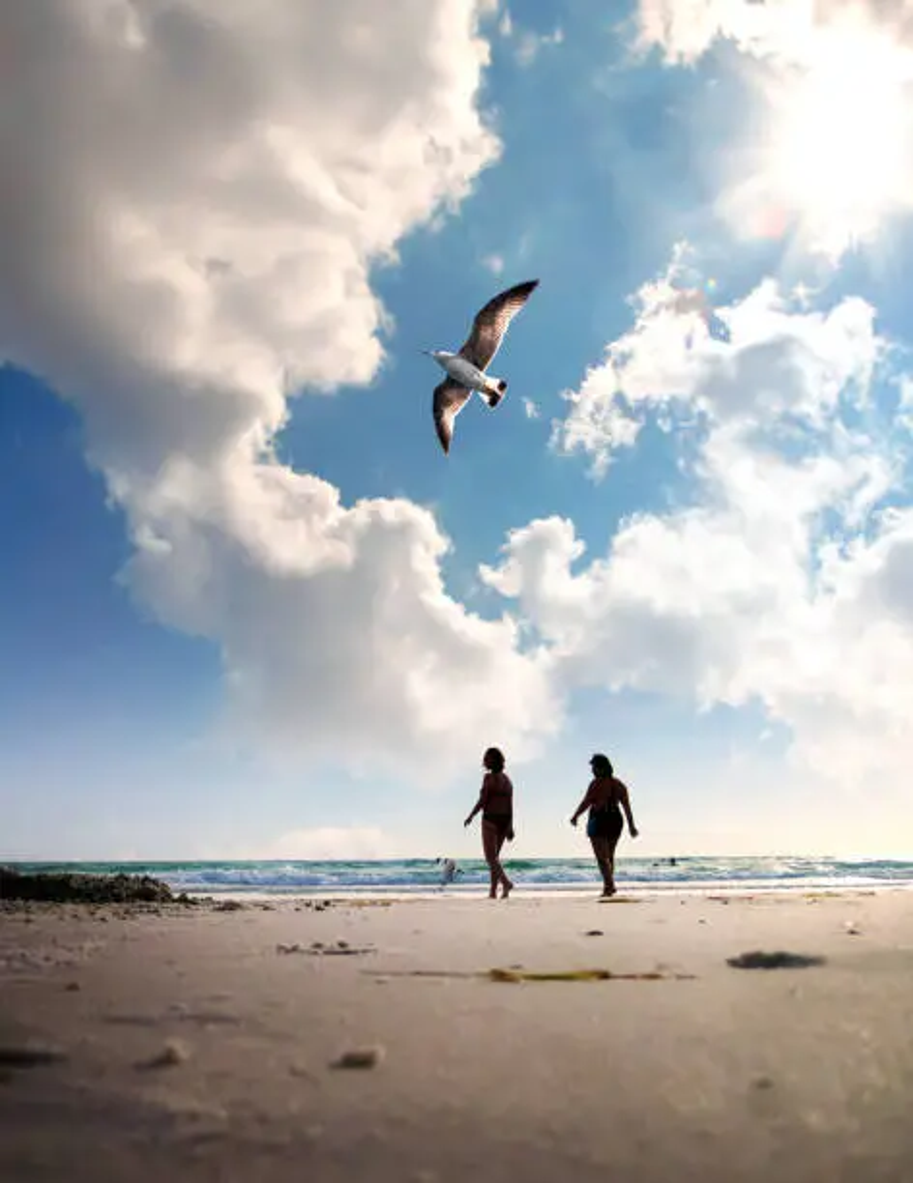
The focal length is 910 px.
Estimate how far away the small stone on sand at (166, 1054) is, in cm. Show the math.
Edges: (144, 1070), (180, 1041)
Real size ≈ 11.0 cm
Size in the image = √((180 − 144)² + (1070 − 1041)²) = 46 px
Depth = focal length × real size / size in the image = 910 × 11.0 / 46 = 217.6 cm
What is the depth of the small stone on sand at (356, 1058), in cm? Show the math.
Edges: (332, 1063), (382, 1057)
Real size ≈ 12.0 cm
Size in the image = √((382 − 332)² + (1063 − 1057)²) = 50 px
Depth = focal length × real size / size in the image = 910 × 12.0 / 50 = 218.4 cm
